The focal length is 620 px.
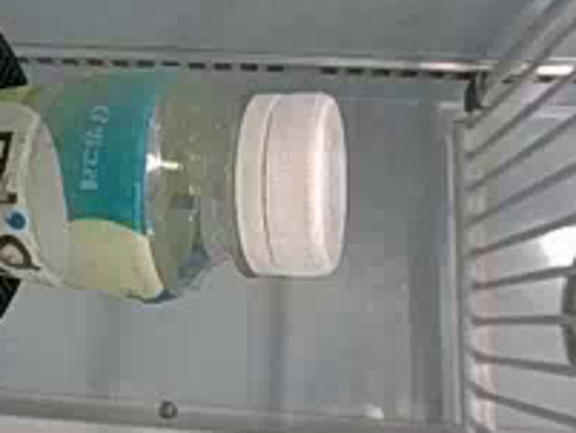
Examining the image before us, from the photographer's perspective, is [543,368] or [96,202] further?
[543,368]

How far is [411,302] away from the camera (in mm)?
352

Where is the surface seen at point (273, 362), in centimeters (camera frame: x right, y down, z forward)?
(-0.9, 7.8, 34.2)

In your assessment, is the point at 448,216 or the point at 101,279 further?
the point at 448,216

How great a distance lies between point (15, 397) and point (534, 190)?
277mm

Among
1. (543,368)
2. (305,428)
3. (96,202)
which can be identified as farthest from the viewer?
(305,428)

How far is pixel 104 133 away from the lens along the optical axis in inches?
4.86

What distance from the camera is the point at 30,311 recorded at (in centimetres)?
33.7

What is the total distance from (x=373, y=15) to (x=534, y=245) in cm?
15.6

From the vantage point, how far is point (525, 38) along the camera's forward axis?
0.898 feet

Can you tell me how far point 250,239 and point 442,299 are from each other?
0.819ft

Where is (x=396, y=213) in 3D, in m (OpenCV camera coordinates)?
(0.060, -0.002, 0.358)

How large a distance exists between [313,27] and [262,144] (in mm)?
186

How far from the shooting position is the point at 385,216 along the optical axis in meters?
0.357

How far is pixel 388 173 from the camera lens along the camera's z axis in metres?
0.360

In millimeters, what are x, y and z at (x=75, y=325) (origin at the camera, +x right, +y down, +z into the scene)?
(-117, 60, 338)

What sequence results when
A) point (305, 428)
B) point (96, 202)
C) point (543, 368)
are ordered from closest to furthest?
point (96, 202), point (543, 368), point (305, 428)

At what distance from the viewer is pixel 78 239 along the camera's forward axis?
0.407 ft

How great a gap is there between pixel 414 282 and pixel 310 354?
0.069m

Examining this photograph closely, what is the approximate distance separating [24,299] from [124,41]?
153 millimetres

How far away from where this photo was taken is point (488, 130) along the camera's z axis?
0.332m

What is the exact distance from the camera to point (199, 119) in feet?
0.420

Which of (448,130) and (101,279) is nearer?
(101,279)
